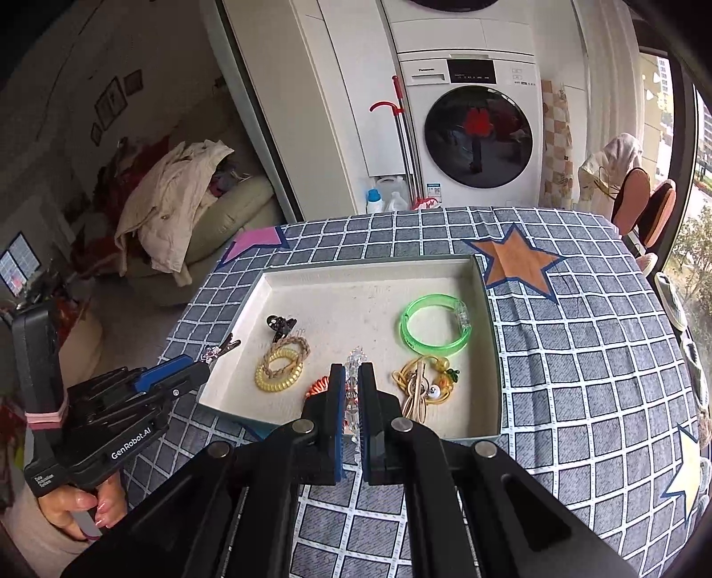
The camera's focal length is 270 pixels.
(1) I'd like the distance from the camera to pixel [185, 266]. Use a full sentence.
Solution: The camera is separated from pixel [185, 266] by 40.1 in.
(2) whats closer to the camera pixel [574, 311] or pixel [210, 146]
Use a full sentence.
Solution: Pixel [574, 311] and pixel [210, 146] differ in depth, and the closer of them is pixel [574, 311].
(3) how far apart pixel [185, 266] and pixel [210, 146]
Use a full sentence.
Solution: Measured in 3D, the distance from pixel [185, 266] to pixel [210, 146] is 23.2 in.
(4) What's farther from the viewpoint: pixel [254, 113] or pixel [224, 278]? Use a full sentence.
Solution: Between pixel [254, 113] and pixel [224, 278], the object deeper in the scene is pixel [254, 113].
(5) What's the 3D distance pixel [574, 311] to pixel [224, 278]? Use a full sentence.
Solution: Pixel [224, 278] lies at a distance from pixel [574, 311] of about 21.4 in.
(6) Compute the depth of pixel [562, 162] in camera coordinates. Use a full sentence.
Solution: From the look of it, pixel [562, 162] is 33.7 in from the camera.
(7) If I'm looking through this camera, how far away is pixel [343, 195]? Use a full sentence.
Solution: The distance between the lens and pixel [343, 195] is 41.9 in.
